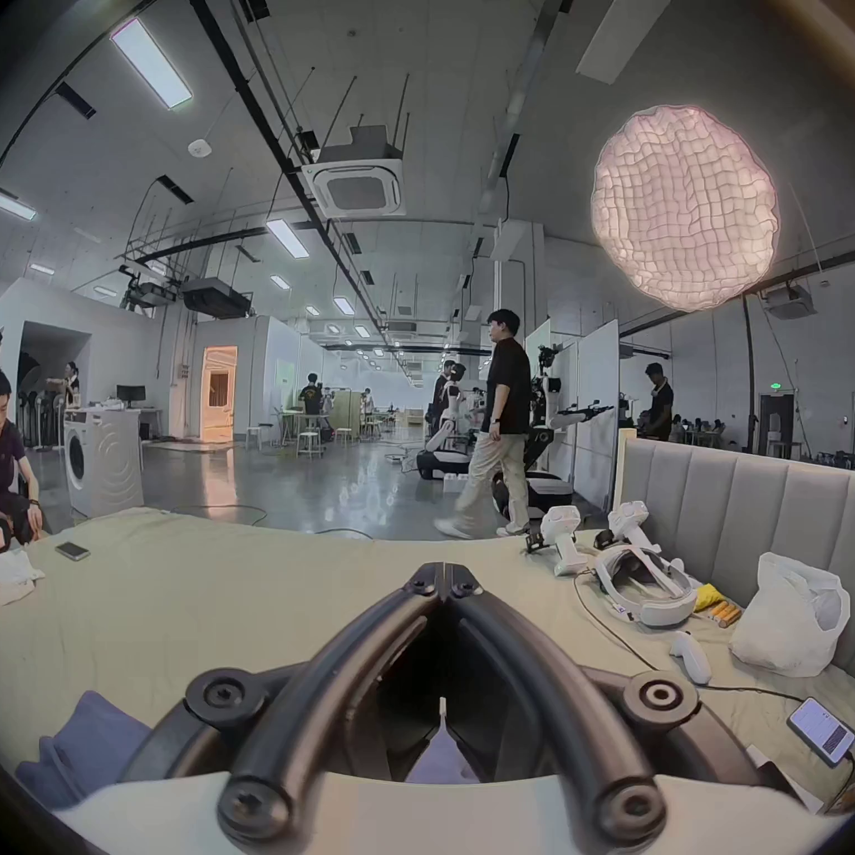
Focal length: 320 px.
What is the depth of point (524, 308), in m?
5.966
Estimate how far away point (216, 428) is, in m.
5.867
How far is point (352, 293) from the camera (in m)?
6.770
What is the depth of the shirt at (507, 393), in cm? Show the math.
Physical size ≈ 70.3 cm
Opposite edges: (504, 434), (513, 338)
Size in the image = √((513 - 504)² + (434 - 338)²) = 96 px
Distance from the camera = focal length · physical size / size in the image = 320 · 70.3 / 96 = 234.3 cm
